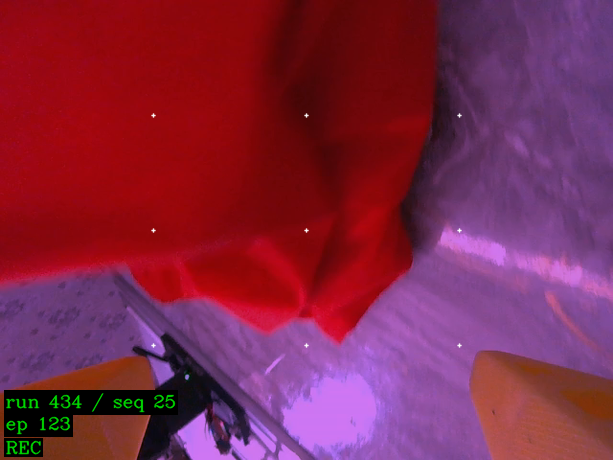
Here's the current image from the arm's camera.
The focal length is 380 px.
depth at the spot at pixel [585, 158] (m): 0.094
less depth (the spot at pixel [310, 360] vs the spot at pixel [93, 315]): spot at pixel [310, 360]
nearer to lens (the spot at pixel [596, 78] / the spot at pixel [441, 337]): spot at pixel [596, 78]
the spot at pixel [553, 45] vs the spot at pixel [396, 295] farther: spot at pixel [396, 295]
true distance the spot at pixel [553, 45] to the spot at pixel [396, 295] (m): 0.108
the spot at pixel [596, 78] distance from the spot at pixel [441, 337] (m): 0.107
